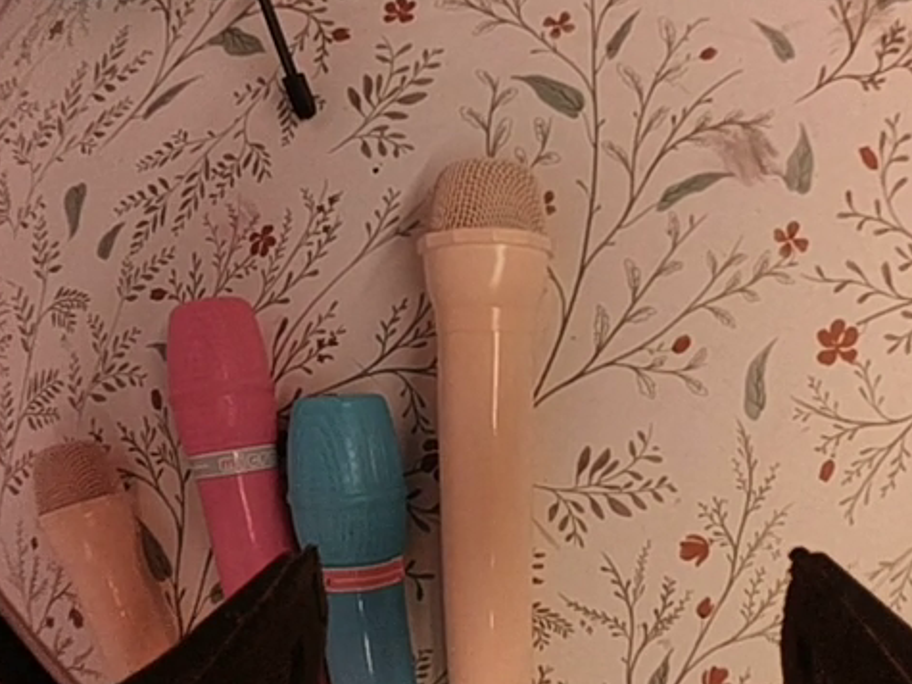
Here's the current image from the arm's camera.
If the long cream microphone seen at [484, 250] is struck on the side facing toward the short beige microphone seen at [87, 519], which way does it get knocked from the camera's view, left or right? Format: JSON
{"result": "right"}

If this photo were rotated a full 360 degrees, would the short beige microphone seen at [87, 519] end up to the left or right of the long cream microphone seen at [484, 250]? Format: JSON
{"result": "left"}

